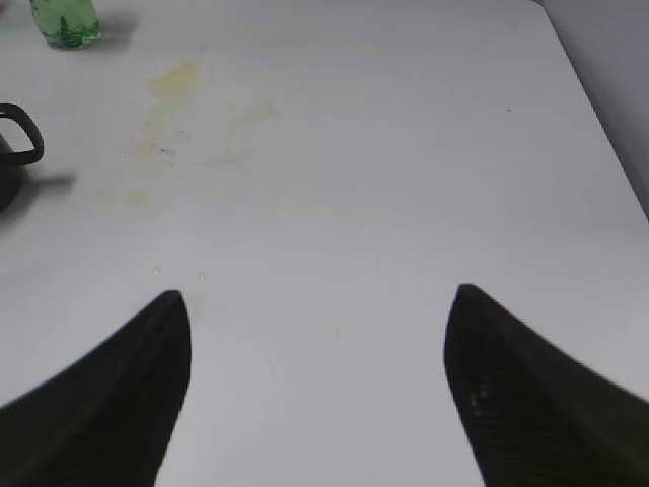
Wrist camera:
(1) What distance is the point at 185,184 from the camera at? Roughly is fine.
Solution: roughly 41 centimetres
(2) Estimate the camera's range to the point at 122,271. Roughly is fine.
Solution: roughly 36 centimetres
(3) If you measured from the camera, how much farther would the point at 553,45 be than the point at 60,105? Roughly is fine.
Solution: roughly 8 centimetres
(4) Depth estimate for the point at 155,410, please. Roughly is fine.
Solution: roughly 10 centimetres
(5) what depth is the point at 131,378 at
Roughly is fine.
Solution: roughly 9 centimetres
